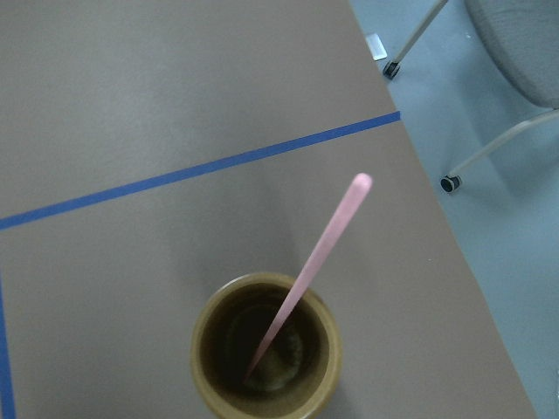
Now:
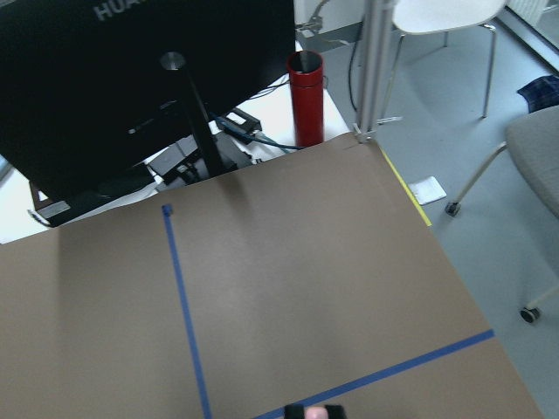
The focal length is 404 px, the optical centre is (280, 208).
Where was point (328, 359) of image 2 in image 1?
[176, 134]
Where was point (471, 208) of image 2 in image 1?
[410, 72]
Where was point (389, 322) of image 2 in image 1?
[267, 95]
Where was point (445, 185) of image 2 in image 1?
[388, 46]
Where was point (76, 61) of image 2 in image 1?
out of view
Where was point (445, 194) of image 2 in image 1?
[386, 55]
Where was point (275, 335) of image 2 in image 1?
[104, 101]
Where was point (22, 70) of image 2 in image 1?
out of view
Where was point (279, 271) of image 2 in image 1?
[123, 21]
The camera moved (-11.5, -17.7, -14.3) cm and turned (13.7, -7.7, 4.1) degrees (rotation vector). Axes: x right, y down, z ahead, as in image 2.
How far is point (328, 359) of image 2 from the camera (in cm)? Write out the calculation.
Same point in image 1: (176, 134)
Lens distortion: small
Without the rotation = (176, 134) rotated by (-13.7, 7.7, -4.1) degrees = (232, 238)
Shift in y = 238 - 359 = -121 px
Pixels from centre = 238 - 208 = 30 px
Depth = (focal length · move down - pixels from centre · move ahead) / shift = (404 · (-17.7) - 30 · (-14.3)) / (-121) = (-7150.8 - (-429)) / (-121) = -6721.8 / (-121) = 55.6 cm
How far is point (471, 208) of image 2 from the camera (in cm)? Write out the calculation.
Same point in image 1: (410, 72)
Lens distortion: small
Without the rotation = (410, 72) rotated by (-13.7, 7.7, -4.1) degrees = (457, 159)
Shift in y = 159 - 208 = -49 px
Pixels from centre = 159 - 208 = -49 px
Depth = (focal length · move down - pixels from centre · move ahead) / shift = (404 · (-17.7) - (-49) · (-14.3)) / (-49) = (-7150.8 - 700.7) / (-49) = -7851.5 / (-49) = 160.2 cm
